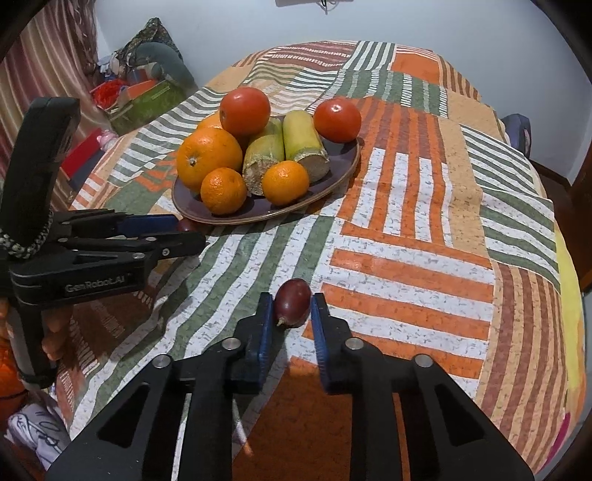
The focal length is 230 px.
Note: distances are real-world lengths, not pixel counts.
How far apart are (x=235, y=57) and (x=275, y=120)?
1.342 meters

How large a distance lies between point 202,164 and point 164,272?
9.2cm

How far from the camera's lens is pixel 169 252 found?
0.440 ft

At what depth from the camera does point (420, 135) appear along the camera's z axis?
207mm

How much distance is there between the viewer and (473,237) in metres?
0.134

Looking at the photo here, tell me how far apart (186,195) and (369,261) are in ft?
0.581

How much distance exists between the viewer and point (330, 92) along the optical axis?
330 mm

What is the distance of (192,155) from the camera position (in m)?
0.173

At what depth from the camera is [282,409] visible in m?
0.087

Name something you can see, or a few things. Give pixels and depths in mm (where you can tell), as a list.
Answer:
- striped patchwork cloth [407,222]: 156 mm
- purple plate [333,163]

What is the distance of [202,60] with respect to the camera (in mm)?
1066

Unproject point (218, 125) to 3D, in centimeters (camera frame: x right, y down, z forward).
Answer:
(-7.3, -12.3, 20.4)

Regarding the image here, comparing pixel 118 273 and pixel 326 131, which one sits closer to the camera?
pixel 118 273

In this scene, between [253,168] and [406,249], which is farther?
[253,168]

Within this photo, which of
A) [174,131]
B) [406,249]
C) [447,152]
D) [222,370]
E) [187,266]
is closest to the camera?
[222,370]

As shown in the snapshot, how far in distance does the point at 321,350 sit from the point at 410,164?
0.584 ft

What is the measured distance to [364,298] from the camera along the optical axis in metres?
0.123

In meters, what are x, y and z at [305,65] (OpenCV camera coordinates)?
(0.034, -0.389, 0.383)
